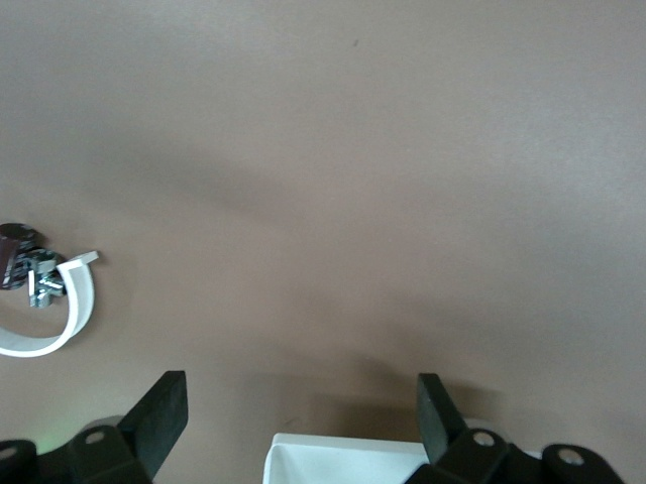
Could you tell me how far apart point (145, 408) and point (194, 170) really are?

0.259 metres

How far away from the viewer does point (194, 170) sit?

0.344 metres

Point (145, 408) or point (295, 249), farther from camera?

point (295, 249)

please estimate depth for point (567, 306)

0.359 metres

